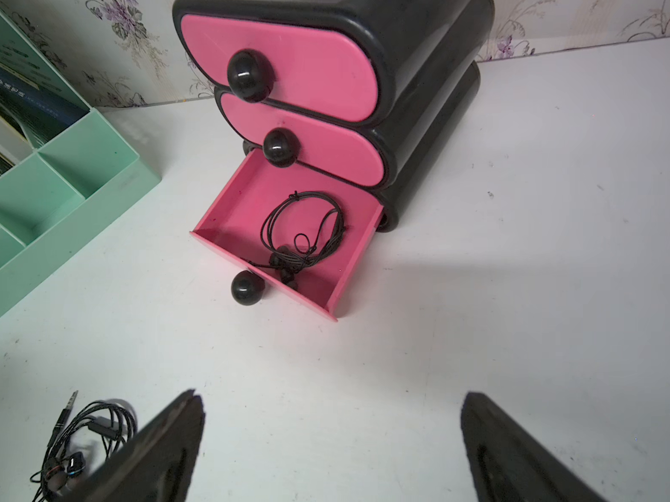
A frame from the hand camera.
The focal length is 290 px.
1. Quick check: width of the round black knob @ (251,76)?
3.0cm
